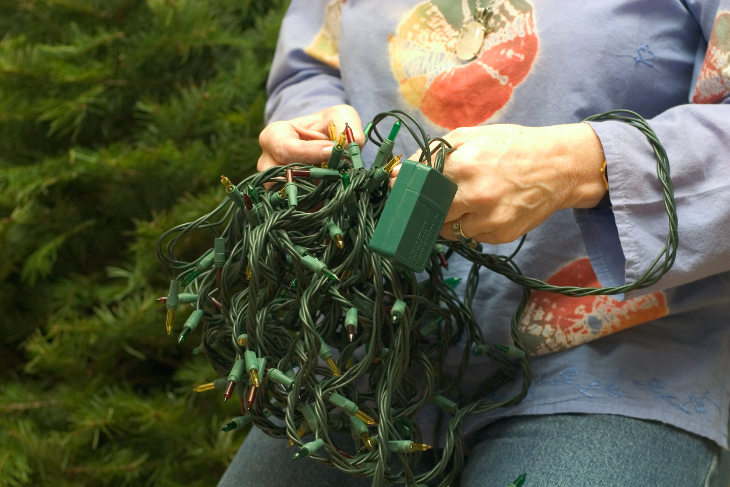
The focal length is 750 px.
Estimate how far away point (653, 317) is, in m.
0.632
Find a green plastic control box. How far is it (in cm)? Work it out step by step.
Pixel: (413, 215)
Edges: (396, 261), (431, 167)
Apparent size = √((431 − 396)² + (261 − 167)²) = 100 px
Actual size ≈ 6.8 cm
Distance = focal length × actual size ÷ apparent size = 750 × 6.8 ÷ 100 = 51.0 cm
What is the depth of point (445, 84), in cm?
67.4
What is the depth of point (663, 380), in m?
0.631
